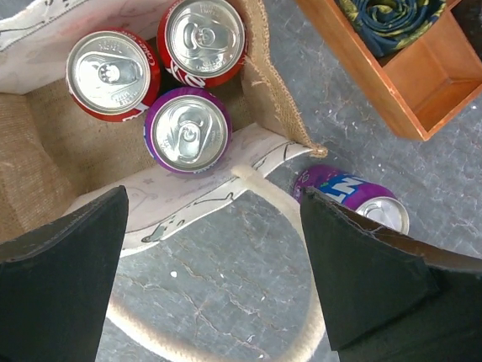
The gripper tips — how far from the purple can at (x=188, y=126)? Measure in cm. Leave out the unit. 9.1
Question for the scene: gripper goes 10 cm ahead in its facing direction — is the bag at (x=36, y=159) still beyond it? No.
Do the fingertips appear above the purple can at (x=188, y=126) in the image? No.
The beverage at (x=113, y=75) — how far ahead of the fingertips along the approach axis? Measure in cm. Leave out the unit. 9.9
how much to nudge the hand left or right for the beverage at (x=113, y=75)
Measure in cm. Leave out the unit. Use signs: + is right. -6.6
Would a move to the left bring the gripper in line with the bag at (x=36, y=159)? Yes.
